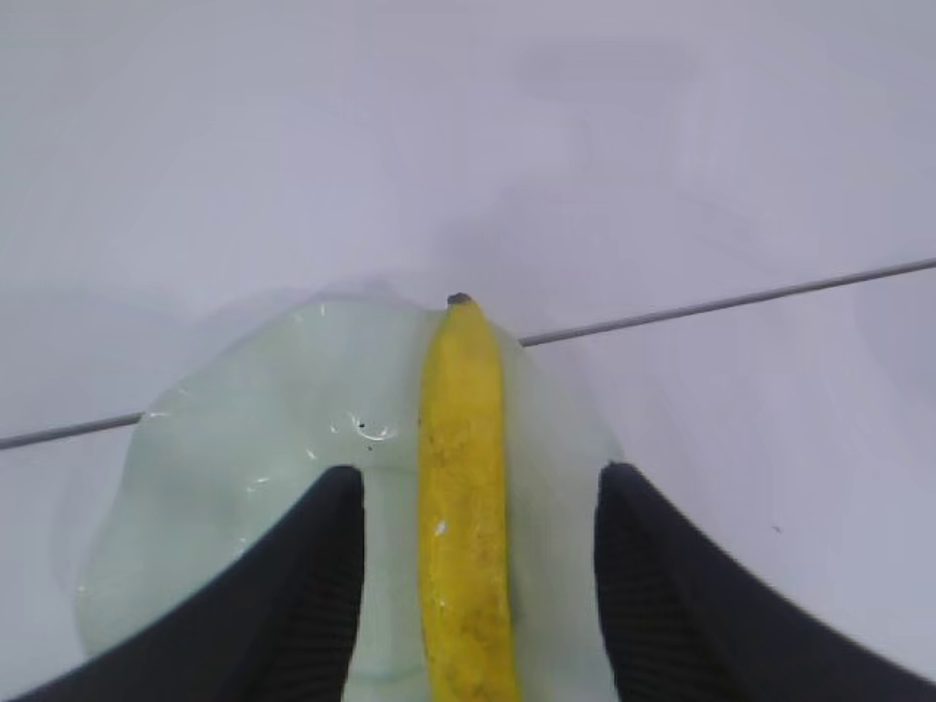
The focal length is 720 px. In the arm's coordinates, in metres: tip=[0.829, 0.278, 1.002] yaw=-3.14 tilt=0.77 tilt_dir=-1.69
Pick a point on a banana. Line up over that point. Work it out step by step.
Banana: pixel (470, 496)
Spot straight below the gripper: (423, 580)
Gap right in the picture ≈ 0.018 m
Gap up in the picture ≈ 0.032 m
Picture right, in the arm's axes = (cos(yaw), sin(yaw)) = (cos(-3.14), sin(-3.14)) = (-1.000, -0.002)
Picture up, in the arm's axes = (-sin(yaw), cos(yaw)) = (0.002, -1.000)
Move = gap right * picture right + gap up * picture up = 0.018 * (-1.000, -0.002) + 0.032 * (0.002, -1.000) = (-0.018, -0.032) m
New position = tip + move = (0.829, 0.278) + (-0.018, -0.032) = (0.811, 0.246) m
Length of the move = sqrt((-0.018)^2 + (-0.032)^2) = 0.037 m
Lined up already (within 0.02 m)? 0.037 >= 0.02, so no
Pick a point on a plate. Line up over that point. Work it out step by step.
Plate: pixel (236, 496)
Spot straight below the gripper: (423, 580)
Gap right in the picture ≈ -0.082 m
Gap up in the picture ≈ 0.034 m
Picture right, in the arm's axes = (cos(yaw), sin(yaw)) = (cos(-3.14), sin(-3.14)) = (-1.000, -0.002)
Picture up, in the arm's axes = (-sin(yaw), cos(yaw)) = (0.002, -1.000)
Move = gap right * picture right + gap up * picture up = -0.082 * (-1.000, -0.002) + 0.034 * (0.002, -1.000) = (0.082, -0.034) m
New position = tip + move = (0.829, 0.278) + (0.082, -0.034) = (0.911, 0.244) m
Length of the move = sqrt(0.082^2 + (-0.034)^2) = 0.089 m
Lined up already (within 0.02 m)? 0.089 >= 0.02, so no
